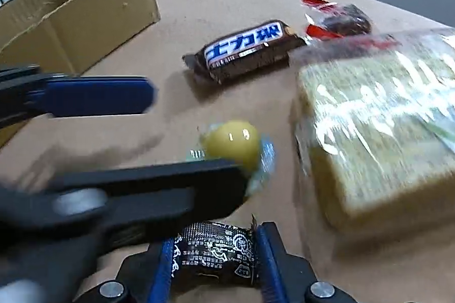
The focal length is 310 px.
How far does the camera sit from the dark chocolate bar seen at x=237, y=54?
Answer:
17.8 centimetres
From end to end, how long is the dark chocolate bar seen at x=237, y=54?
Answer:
6.8 centimetres
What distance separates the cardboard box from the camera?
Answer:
19.9 centimetres
